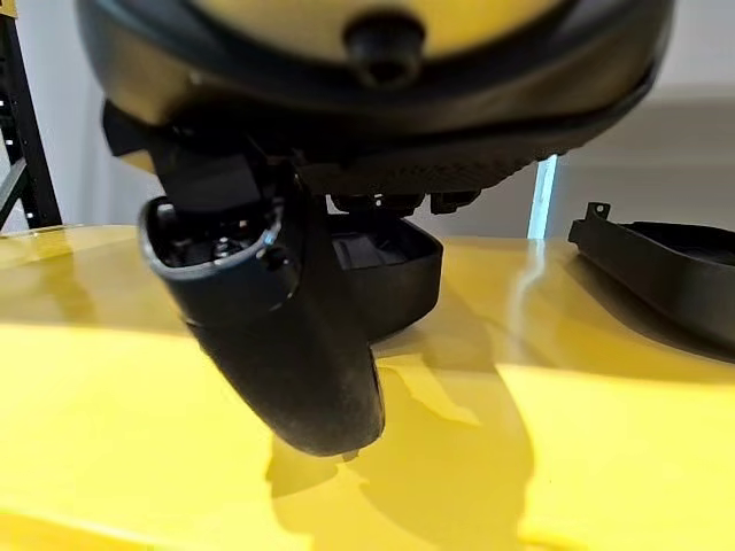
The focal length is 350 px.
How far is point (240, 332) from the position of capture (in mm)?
58

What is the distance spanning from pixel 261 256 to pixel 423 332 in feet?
0.52

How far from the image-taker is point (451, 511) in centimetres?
10.2

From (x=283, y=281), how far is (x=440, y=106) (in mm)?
35

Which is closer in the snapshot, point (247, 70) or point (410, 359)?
point (247, 70)

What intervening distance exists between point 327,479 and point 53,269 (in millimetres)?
380

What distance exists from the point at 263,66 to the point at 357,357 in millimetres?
53

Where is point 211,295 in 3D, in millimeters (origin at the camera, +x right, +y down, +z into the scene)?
(-24, 1, 54)

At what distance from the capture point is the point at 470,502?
105mm

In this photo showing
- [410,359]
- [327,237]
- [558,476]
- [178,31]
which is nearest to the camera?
[178,31]

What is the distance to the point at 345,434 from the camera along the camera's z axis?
7.7 centimetres

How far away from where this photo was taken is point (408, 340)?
0.19 m

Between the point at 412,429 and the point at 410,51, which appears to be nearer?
the point at 410,51

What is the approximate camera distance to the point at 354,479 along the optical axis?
10.9 centimetres

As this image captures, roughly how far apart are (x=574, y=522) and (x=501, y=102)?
0.11 m

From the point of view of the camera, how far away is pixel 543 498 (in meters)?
0.11

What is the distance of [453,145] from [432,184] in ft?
0.07

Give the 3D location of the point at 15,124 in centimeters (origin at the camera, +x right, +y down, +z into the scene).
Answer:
(-59.5, -27.6, 57.5)

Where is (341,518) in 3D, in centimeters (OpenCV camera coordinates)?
(-0.7, 6.5, 9.8)

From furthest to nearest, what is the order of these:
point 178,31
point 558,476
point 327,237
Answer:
1. point 558,476
2. point 327,237
3. point 178,31

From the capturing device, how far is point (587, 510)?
103 millimetres

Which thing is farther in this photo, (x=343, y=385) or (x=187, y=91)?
(x=343, y=385)

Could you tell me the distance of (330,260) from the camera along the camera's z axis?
6.5 centimetres
